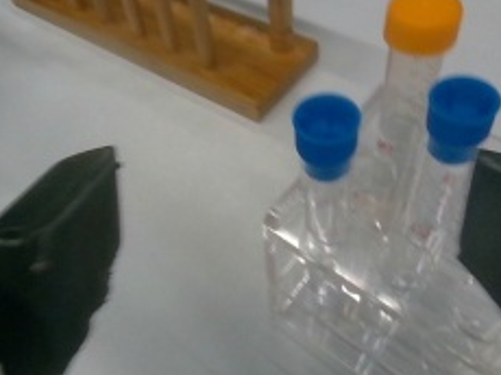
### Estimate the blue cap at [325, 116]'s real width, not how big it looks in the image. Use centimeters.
The width across the blue cap at [325, 116] works out to 1.4cm.

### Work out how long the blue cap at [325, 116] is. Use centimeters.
The estimate for the length of the blue cap at [325, 116] is 2.2cm.

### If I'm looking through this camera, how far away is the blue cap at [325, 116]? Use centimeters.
The depth of the blue cap at [325, 116] is 11.7cm.

